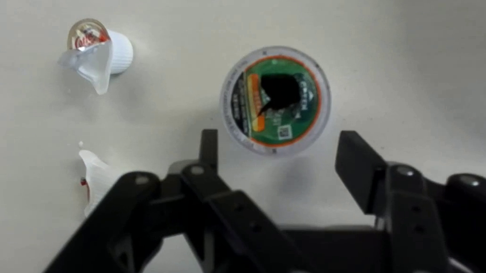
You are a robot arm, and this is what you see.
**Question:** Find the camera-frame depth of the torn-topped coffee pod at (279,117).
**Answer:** 150 mm, roughly.

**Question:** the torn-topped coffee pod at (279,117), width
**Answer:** That'd be about 48 mm.

